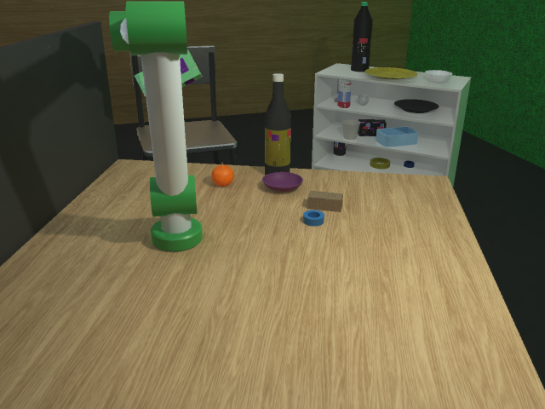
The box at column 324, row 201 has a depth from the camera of 138 cm.
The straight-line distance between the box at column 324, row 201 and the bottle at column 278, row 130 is 27 cm.
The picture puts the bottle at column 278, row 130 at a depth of 152 cm.
